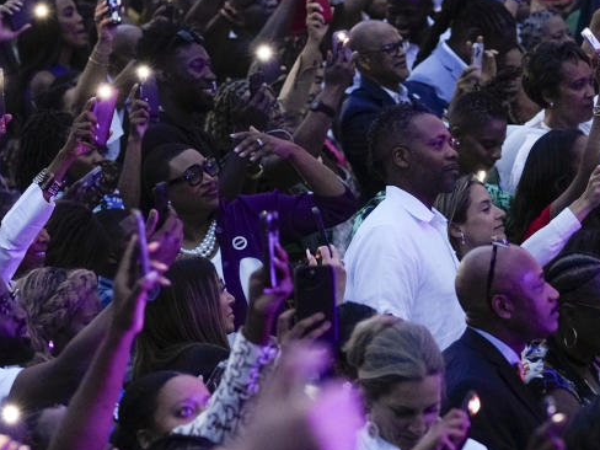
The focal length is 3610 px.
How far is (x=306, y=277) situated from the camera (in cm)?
923

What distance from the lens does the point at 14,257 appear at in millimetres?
12115

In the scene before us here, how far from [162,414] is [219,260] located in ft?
14.3

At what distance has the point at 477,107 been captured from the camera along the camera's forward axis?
14445 mm

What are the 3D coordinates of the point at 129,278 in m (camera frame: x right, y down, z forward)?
(-0.37, 0.12, 7.86)

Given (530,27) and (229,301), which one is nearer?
(229,301)

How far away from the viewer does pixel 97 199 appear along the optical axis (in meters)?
14.8

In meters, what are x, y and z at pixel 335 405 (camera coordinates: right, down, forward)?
(0.04, 0.21, 4.29)

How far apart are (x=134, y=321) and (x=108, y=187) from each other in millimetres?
7585

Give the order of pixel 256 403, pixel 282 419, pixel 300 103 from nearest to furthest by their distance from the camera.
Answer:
pixel 282 419 < pixel 256 403 < pixel 300 103

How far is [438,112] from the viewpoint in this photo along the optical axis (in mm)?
17314

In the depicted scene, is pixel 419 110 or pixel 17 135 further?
pixel 17 135

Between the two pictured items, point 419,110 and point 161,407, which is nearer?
point 161,407

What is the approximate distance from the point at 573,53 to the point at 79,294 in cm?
440

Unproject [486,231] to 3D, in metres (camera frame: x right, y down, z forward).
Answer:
(0.64, 0.02, 12.46)

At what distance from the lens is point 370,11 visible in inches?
844

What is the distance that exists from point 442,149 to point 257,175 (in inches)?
97.1

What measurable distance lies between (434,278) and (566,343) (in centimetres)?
123

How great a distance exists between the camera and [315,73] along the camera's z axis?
17.2m

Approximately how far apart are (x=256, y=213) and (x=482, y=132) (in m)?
1.10

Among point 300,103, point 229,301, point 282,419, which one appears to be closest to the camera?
point 282,419

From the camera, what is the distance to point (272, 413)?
4.24m

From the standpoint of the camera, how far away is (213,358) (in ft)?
35.6
